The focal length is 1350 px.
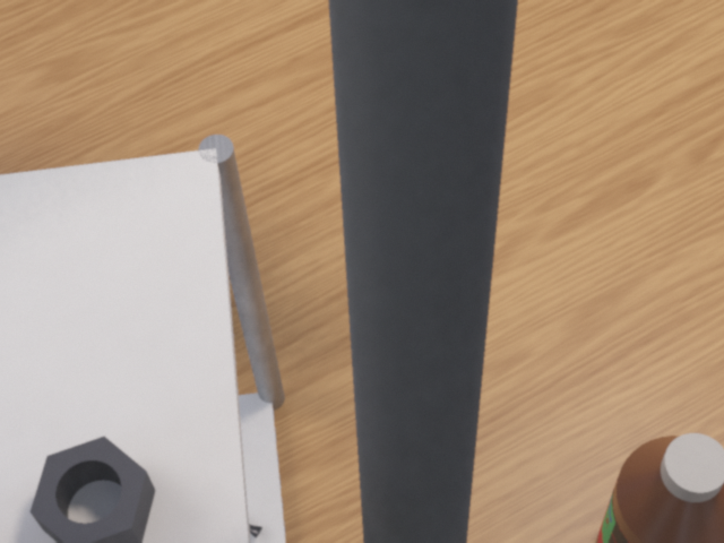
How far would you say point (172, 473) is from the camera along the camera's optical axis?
1.699 ft

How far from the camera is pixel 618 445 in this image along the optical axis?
2.620 ft

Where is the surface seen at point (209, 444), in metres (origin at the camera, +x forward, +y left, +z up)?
(0.523, 0.059, -0.067)

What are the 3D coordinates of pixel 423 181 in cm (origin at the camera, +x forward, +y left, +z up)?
(33.8, -1.5, 2.2)

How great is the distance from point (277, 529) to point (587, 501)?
179 mm

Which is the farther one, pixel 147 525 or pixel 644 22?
pixel 644 22

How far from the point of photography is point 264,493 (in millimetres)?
779

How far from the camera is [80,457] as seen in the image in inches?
19.70

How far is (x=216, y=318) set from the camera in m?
0.551

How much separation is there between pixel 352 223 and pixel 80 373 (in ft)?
0.689

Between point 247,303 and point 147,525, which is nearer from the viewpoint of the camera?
point 147,525

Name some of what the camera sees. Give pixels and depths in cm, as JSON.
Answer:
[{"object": "bottle", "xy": [675, 494], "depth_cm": 64.4}, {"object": "nut", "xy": [83, 472], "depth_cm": 50.7}]

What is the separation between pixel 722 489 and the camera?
0.653m

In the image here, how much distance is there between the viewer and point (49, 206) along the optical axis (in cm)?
58.1

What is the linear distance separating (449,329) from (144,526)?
0.169 m

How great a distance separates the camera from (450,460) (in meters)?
0.474

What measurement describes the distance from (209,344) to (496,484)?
0.974 feet

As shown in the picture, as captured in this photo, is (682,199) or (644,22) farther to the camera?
(644,22)
